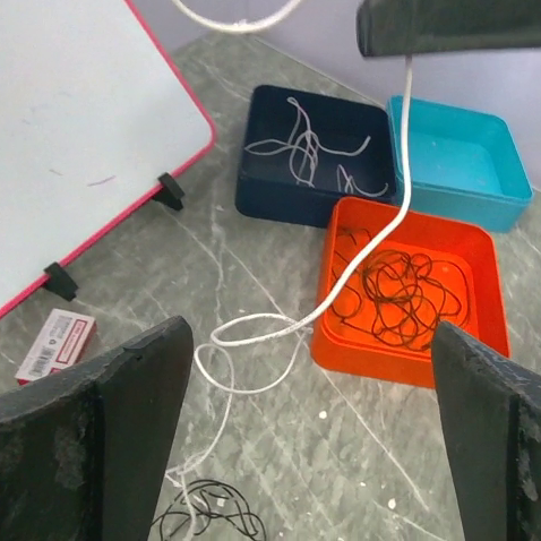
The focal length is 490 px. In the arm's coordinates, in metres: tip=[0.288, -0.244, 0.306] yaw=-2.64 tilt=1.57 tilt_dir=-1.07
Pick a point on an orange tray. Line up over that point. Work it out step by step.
Orange tray: at (422, 283)
Going straight down, the gripper lands at: (245, 533)
Offset right in the picture ~ 0.170 m
Offset up in the picture ~ 0.264 m
Picture right, in the arm's axes = (cos(yaw), sin(yaw)) = (cos(-2.64), sin(-2.64)) = (-0.877, -0.481)
Picture up, in the arm's axes = (-sin(yaw), cos(yaw)) = (0.481, -0.877)
Move = offset right * picture right + offset up * picture up = 0.170 * (-0.877, -0.481) + 0.264 * (0.481, -0.877) = (-0.022, -0.313) m
New position = tip + move = (0.288, -0.244) + (-0.022, -0.313) = (0.266, -0.557) m
Distance to move = sqrt((-0.022)**2 + (-0.313)**2) = 0.314 m
Lined up already (within 0.02 m)? 0.314 >= 0.02, so no
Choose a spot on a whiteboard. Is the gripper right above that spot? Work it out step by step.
Whiteboard: at (26, 111)
Going straight down, the gripper lands at: (245, 533)
Offset right in the picture ~ -0.241 m
Offset up in the picture ~ 0.307 m
Picture right, in the arm's axes = (cos(yaw), sin(yaw)) = (cos(-2.64), sin(-2.64)) = (-0.877, -0.481)
Picture up, in the arm's axes = (-sin(yaw), cos(yaw)) = (0.481, -0.877)
Move = offset right * picture right + offset up * picture up = -0.241 * (-0.877, -0.481) + 0.307 * (0.481, -0.877) = (0.359, -0.153) m
New position = tip + move = (0.288, -0.244) + (0.359, -0.153) = (0.647, -0.397) m
Distance to move = sqrt(0.359**2 + (-0.153)**2) = 0.390 m
Lined up (within 0.02 m)? 0.390 >= 0.02, so no
